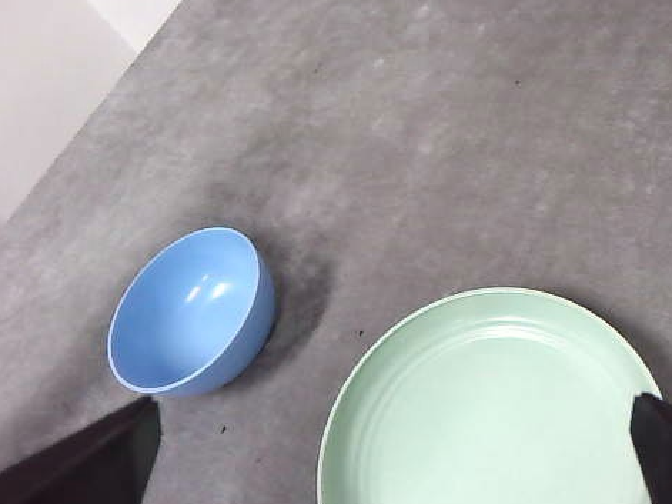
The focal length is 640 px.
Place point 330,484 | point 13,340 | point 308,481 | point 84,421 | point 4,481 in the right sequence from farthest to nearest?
point 13,340, point 84,421, point 308,481, point 330,484, point 4,481

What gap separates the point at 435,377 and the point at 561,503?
0.344ft

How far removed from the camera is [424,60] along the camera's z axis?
587 mm

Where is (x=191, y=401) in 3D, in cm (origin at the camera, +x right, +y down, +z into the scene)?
(-11.0, 11.5, 50.5)

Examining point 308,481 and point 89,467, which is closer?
point 89,467

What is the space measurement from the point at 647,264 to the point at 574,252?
0.05m

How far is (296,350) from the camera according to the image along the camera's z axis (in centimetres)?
47.8

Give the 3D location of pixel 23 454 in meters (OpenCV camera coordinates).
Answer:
(-0.262, 0.172, 0.570)

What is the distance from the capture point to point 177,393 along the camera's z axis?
44.7cm

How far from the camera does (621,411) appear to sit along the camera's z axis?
33.3cm

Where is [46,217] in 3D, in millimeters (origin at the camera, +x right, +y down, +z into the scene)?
(-329, -39, 773)

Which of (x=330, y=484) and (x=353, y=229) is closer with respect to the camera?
(x=330, y=484)

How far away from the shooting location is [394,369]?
41.3 cm

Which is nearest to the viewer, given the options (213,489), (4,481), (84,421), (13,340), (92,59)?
(4,481)

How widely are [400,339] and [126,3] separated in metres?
1.26

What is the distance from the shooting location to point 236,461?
1.480 ft

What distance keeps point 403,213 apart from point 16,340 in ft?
1.38

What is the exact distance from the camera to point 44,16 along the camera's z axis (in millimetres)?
1424

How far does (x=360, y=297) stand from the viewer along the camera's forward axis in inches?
18.70

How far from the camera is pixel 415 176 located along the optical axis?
0.51 meters

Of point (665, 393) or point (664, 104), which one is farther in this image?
point (664, 104)

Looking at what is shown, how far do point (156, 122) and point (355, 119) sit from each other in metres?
0.29

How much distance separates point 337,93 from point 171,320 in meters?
0.26
